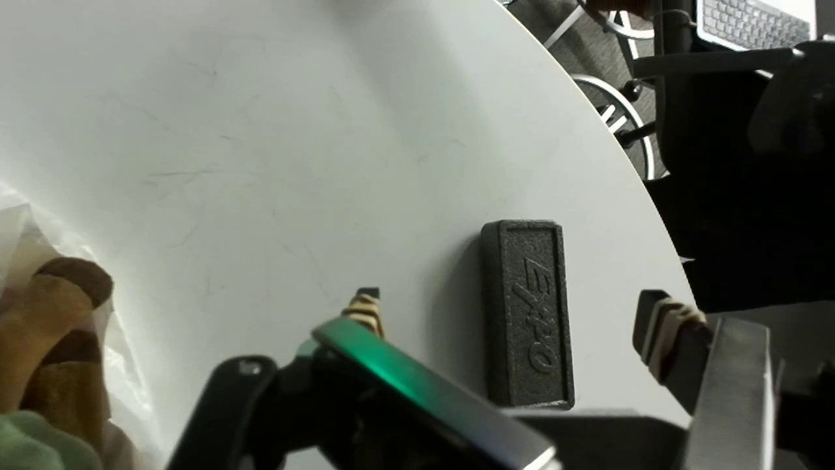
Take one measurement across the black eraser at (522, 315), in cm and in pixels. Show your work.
Actual size ≈ 5.6 cm
Edges: (484, 317), (567, 313)
Size in the image = sqrt((567 - 484)^2 + (317 - 313)^2) = 83 px
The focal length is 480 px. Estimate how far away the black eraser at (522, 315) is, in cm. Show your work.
Distance = focal length * actual size / size in the image = 480 * 5.6 / 83 = 32.4 cm
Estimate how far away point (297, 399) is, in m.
0.108
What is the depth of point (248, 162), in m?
0.298
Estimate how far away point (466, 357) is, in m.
0.331
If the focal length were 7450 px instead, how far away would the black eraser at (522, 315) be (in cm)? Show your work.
Distance = focal length * actual size / size in the image = 7450 * 5.6 / 83 = 502.7 cm
